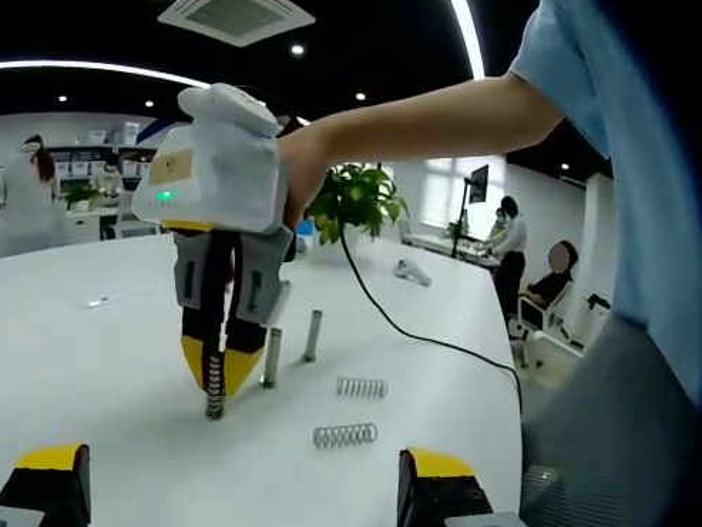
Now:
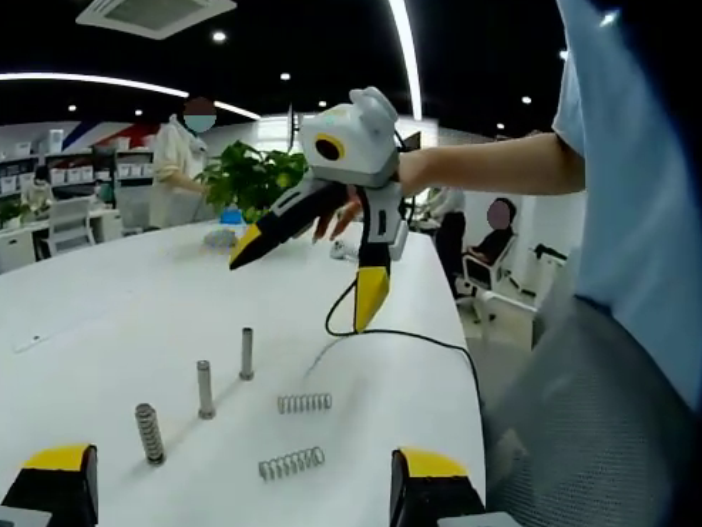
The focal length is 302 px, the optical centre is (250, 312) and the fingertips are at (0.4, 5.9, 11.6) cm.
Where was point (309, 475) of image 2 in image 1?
[359, 449]
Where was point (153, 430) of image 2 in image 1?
[220, 382]
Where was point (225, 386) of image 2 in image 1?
[289, 363]
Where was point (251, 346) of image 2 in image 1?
[318, 330]
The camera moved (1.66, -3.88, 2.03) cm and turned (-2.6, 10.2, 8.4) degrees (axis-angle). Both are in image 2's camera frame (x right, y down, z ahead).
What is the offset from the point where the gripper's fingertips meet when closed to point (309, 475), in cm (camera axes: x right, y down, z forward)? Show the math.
In image 1: (359, 449)
Lens distortion: too large to triangulate
Depth ≈ 20.7 cm
Right of the camera ≈ 4.6 cm
Down from the camera ≈ 12.6 cm
Offset = (right, down, depth) - fingertips = (4.6, 12.6, 20.7) - (0.4, 5.9, 11.6) = (4.2, 6.7, 9.1) cm
Between the fingers? no
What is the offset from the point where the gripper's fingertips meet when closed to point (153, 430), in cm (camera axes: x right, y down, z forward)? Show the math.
In image 1: (220, 382)
Lens distortion: too large to triangulate
Depth ≈ 19.9 cm
Right of the camera ≈ -7.0 cm
Down from the camera ≈ 8.6 cm
Offset = (right, down, depth) - fingertips = (-7.0, 8.6, 19.9) - (0.4, 5.9, 11.6) = (-7.4, 2.7, 8.3) cm
Between the fingers? no
